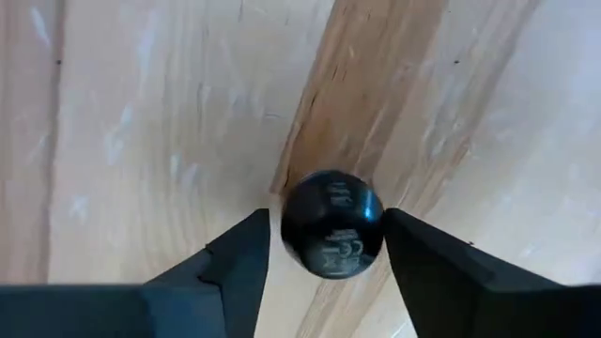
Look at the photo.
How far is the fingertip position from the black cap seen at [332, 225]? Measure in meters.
0.018
